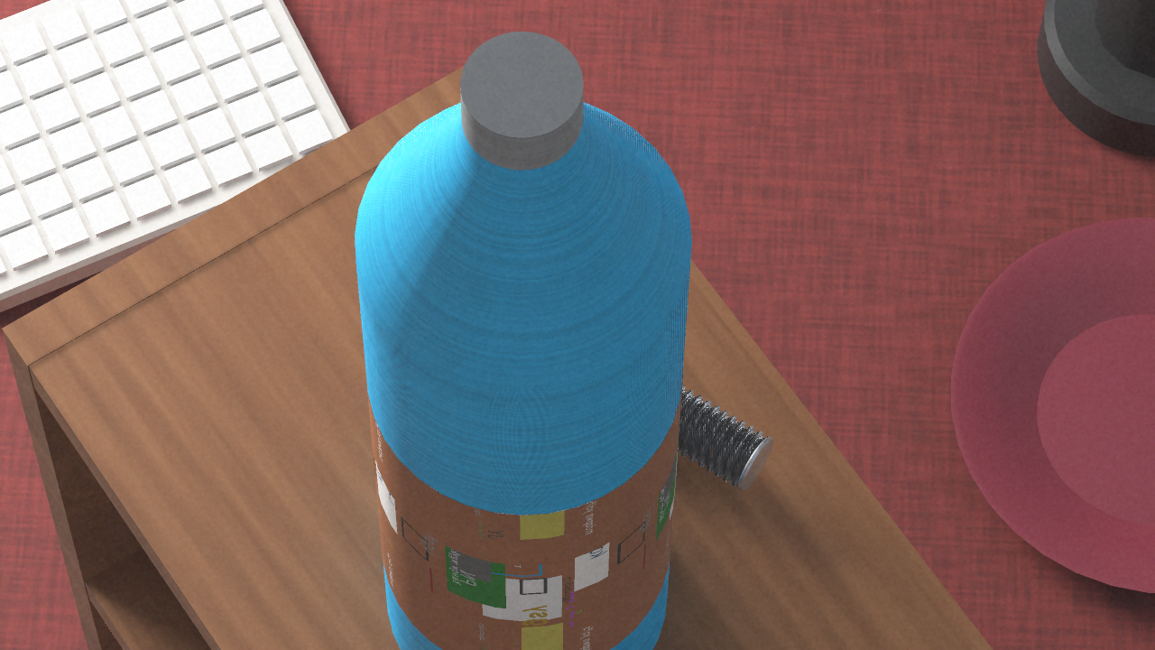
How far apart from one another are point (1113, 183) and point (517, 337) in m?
0.77

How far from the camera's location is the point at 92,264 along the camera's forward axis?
1686 mm

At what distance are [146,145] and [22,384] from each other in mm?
421

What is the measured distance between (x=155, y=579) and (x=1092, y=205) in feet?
1.63

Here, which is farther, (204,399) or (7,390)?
(7,390)

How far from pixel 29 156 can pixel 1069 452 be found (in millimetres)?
464

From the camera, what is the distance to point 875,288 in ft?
5.56

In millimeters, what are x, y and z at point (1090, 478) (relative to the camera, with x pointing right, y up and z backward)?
(215, -64, -1651)

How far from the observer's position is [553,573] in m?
1.11

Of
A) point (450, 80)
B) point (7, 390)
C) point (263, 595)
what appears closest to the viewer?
point (263, 595)

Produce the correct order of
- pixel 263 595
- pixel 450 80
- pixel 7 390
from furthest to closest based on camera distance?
1. pixel 7 390
2. pixel 450 80
3. pixel 263 595

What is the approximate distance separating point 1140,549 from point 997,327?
0.375ft

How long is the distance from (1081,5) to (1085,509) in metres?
0.23

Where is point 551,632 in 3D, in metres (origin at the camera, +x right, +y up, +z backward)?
(-0.008, -0.090, -1.151)

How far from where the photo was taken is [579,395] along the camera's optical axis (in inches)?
39.98

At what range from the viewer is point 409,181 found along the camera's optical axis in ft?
3.29

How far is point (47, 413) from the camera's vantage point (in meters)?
1.30

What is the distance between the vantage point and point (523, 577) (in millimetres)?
1113

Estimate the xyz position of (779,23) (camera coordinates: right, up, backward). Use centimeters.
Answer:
(9.0, 13.4, -175.6)

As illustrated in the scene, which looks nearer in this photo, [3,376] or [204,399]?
[204,399]

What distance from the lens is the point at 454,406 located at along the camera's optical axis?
1024 mm

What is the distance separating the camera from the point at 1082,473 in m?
1.65

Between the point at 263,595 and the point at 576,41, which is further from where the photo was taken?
the point at 576,41
